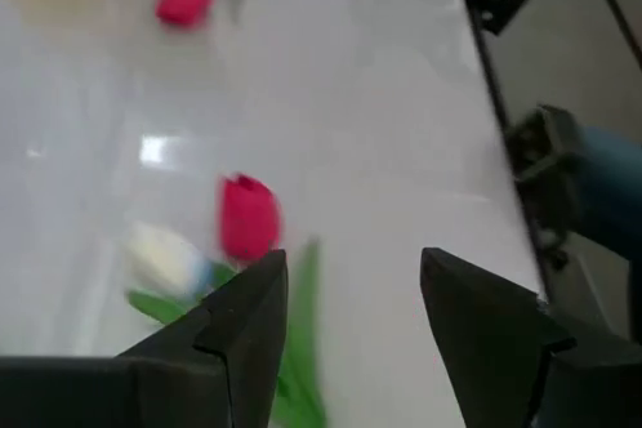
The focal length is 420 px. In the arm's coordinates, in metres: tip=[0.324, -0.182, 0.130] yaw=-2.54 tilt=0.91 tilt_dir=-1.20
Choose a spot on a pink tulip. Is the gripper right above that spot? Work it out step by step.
Pink tulip: at (248, 215)
Where the gripper would land: (261, 358)
Gap right in the image ≈ -0.017 m
Gap up in the image ≈ 0.064 m
Image right, in the arm's axes = (cos(yaw), sin(yaw)) = (cos(-2.54), sin(-2.54)) = (-0.824, -0.566)
Image up, in the arm's axes = (-sin(yaw), cos(yaw)) = (0.566, -0.824)
Move = gap right × image right + gap up × image up = -0.017 × (-0.824, -0.566) + 0.064 × (0.566, -0.824) = (0.050, -0.043) m
New position = tip + move = (0.324, -0.182) + (0.050, -0.043) = (0.374, -0.225) m
Length of the move = √(0.050² + (-0.043)²) = 0.066 m
Lined up (within 0.02 m)? 0.066 ≥ 0.02, so no
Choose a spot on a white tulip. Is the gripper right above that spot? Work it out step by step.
White tulip: at (165, 259)
Where the gripper would land: (261, 358)
Gap right in the image ≈ -0.054 m
Gap up in the image ≈ 0.037 m
Image right, in the arm's axes = (cos(yaw), sin(yaw)) = (cos(-2.54), sin(-2.54)) = (-0.824, -0.566)
Image up, in the arm's axes = (-sin(yaw), cos(yaw)) = (0.566, -0.824)
Move = gap right × image right + gap up × image up = -0.054 × (-0.824, -0.566) + 0.037 × (0.566, -0.824) = (0.065, 0.000) m
New position = tip + move = (0.324, -0.182) + (0.065, 0.000) = (0.389, -0.182) m
Length of the move = √(0.065² + 0.000²) = 0.065 m
Lined up (within 0.02 m)? 0.065 ≥ 0.02, so no
